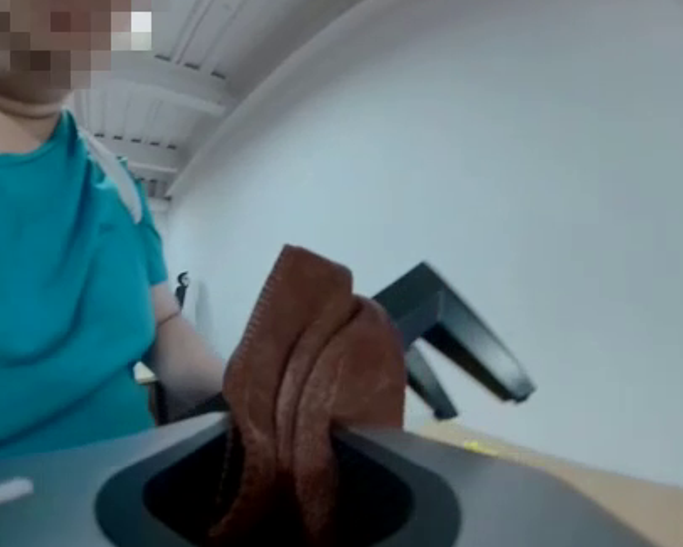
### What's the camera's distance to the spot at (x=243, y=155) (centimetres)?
~180.3 centimetres.

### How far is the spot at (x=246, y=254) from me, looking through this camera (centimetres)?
~169.4 centimetres.

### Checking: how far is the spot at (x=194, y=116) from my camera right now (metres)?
~2.188 metres.

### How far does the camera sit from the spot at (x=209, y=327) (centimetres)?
~205.8 centimetres.

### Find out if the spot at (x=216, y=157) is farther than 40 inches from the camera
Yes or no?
Yes.

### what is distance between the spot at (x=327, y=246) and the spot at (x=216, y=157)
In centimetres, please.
~170.7 centimetres.

